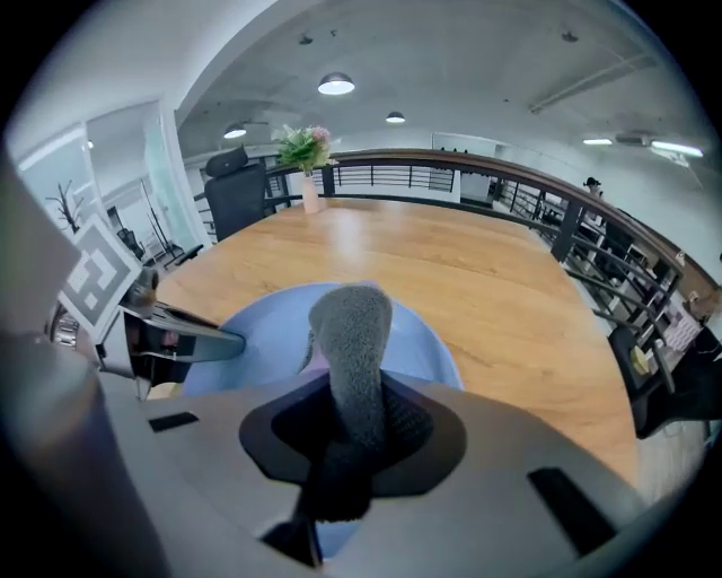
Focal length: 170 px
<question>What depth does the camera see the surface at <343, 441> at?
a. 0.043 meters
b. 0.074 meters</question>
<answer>b. 0.074 meters</answer>
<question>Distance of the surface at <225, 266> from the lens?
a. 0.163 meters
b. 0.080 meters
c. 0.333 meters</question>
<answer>c. 0.333 meters</answer>
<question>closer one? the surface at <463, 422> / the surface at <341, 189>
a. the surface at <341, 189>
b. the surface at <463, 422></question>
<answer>b. the surface at <463, 422></answer>
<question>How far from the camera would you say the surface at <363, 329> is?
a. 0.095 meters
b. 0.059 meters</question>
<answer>a. 0.095 meters</answer>
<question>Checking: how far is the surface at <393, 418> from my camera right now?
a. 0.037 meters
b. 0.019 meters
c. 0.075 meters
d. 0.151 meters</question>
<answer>c. 0.075 meters</answer>
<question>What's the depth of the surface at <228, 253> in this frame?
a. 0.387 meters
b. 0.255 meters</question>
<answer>a. 0.387 meters</answer>
